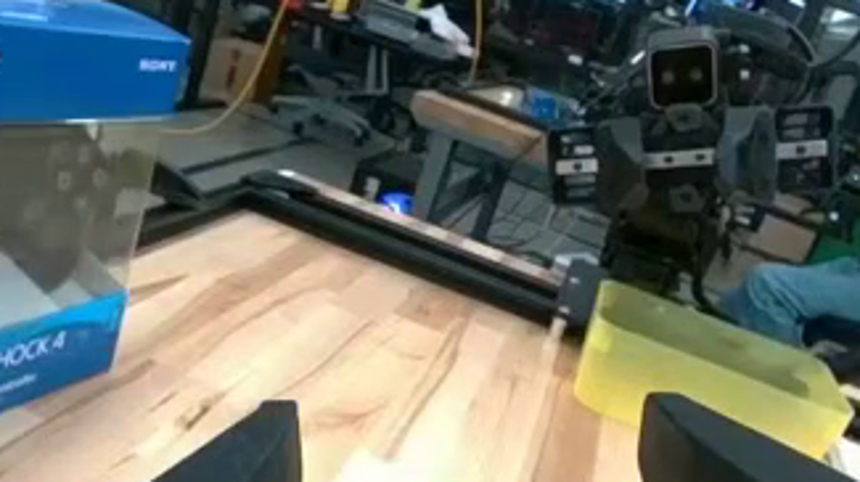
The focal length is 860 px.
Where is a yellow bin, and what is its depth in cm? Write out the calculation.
Position in the image: (657, 348)
Edges: (586, 340), (844, 427)
Span in the image = √((844 − 586)² + (427 − 340)²) = 272 px
Real span ≈ 17.9 cm
Distance = focal length × real span ÷ span in the image = 860 × 17.9 ÷ 272 = 56.6 cm
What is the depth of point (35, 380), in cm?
40.9
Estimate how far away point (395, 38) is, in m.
3.69
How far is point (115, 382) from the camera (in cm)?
45.0
